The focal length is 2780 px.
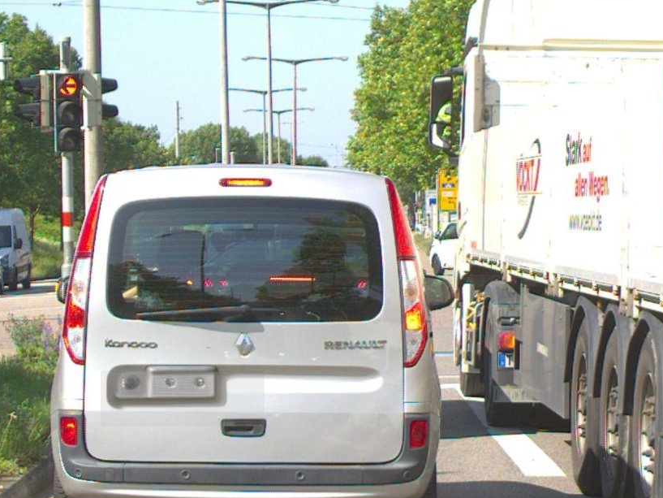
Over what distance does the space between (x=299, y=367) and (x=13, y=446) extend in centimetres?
415

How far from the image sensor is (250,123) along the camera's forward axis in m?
67.6

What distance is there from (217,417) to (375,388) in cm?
70

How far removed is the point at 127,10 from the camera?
31.8 meters

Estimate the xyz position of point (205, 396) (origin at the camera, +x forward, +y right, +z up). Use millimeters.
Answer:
(12302, -557, -646)

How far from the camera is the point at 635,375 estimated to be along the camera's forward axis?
14796 millimetres

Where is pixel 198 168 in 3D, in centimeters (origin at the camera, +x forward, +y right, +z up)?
(1266, -61, 36)

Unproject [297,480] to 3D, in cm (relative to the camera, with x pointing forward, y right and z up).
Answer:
(1214, -15, -100)

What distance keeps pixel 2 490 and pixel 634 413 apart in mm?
3355

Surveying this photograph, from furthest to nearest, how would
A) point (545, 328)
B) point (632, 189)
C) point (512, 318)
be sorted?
point (512, 318) > point (545, 328) > point (632, 189)

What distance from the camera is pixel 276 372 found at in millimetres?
12129

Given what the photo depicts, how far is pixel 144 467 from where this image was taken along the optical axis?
12.2 m

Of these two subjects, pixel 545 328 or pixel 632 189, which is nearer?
pixel 632 189

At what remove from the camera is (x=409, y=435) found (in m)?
12.2

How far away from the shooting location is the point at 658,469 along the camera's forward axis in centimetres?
1375

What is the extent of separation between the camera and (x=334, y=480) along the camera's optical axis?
476 inches

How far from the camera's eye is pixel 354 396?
480 inches

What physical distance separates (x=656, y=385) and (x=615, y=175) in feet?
5.52

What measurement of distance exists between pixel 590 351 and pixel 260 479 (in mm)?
4749

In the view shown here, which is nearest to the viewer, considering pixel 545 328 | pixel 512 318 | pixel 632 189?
pixel 632 189

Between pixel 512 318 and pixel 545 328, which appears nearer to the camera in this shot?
pixel 545 328

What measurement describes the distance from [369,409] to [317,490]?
0.42 meters
